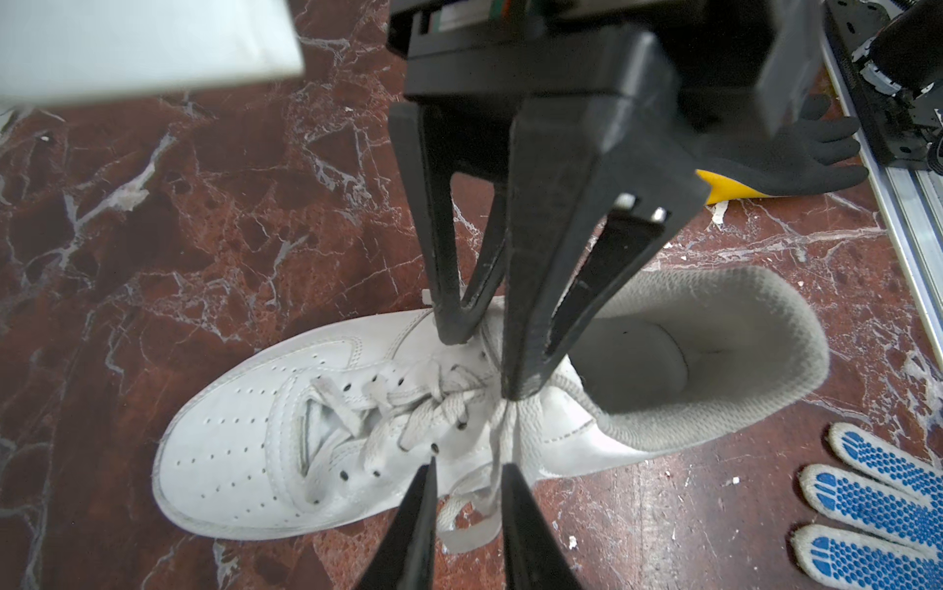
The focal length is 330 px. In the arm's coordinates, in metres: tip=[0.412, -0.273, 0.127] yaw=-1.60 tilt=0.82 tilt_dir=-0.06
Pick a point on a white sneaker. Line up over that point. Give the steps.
White sneaker: at (296, 447)
Where the gripper would land: (463, 470)
Offset right in the picture ~ -0.068 m
Offset up in the picture ~ 0.007 m
Picture right, in the arm's axes = (cos(yaw), sin(yaw)) = (cos(-1.60), sin(-1.60)) = (-0.029, -1.000)
Picture up, in the arm's axes = (-sin(yaw), cos(yaw)) = (1.000, -0.029)
Move = offset right * picture right + offset up * picture up = -0.068 * (-0.029, -1.000) + 0.007 * (1.000, -0.029) = (0.009, 0.068) m
Target = tip + move = (0.412, -0.273) + (0.009, 0.068) = (0.421, -0.205) m
Distance to move = sqrt(0.009**2 + 0.068**2) = 0.069 m
Lined up before moving (within 0.02 m)? 0.069 >= 0.02, so no
